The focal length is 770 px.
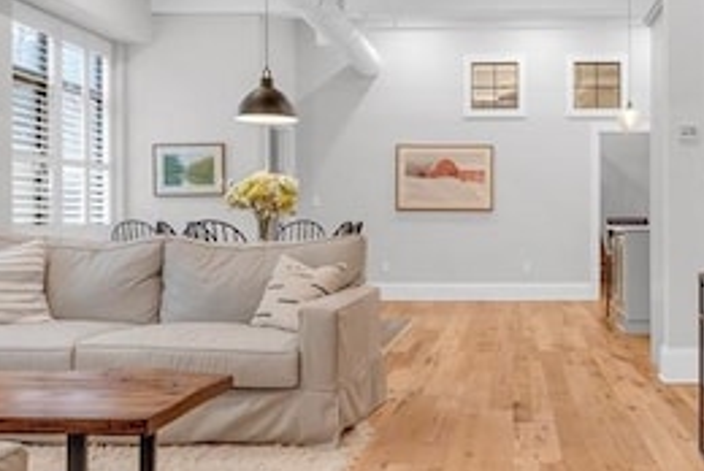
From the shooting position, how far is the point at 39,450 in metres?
3.63

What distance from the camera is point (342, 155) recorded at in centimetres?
934

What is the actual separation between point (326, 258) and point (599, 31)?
231 inches

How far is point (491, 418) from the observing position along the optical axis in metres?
3.82

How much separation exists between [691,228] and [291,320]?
2.40m

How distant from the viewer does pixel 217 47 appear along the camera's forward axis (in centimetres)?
891

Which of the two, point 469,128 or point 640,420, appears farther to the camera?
point 469,128

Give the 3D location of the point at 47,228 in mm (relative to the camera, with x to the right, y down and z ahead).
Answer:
(-2611, -72, 7516)

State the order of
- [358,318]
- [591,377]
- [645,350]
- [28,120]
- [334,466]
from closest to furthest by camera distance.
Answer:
1. [334,466]
2. [358,318]
3. [591,377]
4. [645,350]
5. [28,120]

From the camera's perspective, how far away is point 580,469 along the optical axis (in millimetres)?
2982

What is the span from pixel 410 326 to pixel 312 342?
3.73m

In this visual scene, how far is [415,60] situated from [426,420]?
610 centimetres

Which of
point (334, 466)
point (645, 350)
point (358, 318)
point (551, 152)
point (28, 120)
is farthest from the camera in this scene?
point (551, 152)

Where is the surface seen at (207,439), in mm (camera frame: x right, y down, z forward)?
(-580, 870, 3496)

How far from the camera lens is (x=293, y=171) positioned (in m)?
9.41

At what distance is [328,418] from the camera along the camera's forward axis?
3397 mm

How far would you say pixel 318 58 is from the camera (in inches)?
369

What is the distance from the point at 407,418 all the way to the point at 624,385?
1.40 meters

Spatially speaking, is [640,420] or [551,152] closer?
[640,420]

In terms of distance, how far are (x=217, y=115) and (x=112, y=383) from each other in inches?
253

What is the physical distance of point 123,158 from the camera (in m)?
9.00

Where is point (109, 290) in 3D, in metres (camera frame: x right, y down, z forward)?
(-1.17, 0.28, 4.22)

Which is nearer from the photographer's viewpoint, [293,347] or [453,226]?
[293,347]
